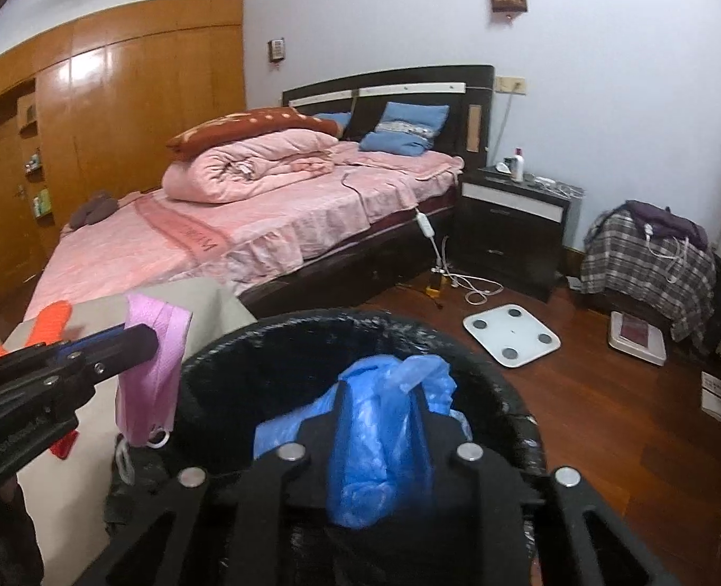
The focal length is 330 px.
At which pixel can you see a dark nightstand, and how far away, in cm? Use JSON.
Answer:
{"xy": [513, 230], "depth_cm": 121.0}

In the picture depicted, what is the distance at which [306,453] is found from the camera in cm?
7.7

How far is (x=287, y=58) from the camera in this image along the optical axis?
2268 millimetres

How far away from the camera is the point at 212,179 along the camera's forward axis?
1045 mm

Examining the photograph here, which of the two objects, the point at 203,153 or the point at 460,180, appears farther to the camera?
the point at 460,180

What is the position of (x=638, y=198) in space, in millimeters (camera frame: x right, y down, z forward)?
(1235, -454, 1011)

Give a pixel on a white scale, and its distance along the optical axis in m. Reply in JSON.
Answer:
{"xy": [510, 336], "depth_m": 1.048}

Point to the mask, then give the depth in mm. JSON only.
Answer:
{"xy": [151, 357], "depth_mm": 139}

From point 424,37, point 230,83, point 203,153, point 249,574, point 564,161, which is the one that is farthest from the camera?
point 230,83

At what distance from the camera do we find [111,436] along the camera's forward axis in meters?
0.228

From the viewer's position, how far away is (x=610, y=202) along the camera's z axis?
1124 mm

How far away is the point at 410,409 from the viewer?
4.25 inches

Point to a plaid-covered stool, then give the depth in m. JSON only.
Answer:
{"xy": [646, 272], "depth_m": 0.891}

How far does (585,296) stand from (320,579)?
1.446 m

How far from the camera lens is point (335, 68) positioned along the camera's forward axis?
196.5 centimetres

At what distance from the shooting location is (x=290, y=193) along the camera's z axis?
114.6 cm

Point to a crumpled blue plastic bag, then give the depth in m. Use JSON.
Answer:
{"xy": [381, 442], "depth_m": 0.105}

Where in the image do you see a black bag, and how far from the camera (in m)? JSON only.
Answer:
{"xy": [498, 389], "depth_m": 0.240}

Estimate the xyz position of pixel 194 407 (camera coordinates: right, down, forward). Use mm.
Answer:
(-160, 106, 267)

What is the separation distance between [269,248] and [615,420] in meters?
1.171

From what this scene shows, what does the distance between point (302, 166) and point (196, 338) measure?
1.103 meters

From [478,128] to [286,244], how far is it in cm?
116.0

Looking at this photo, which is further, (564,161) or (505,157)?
(505,157)
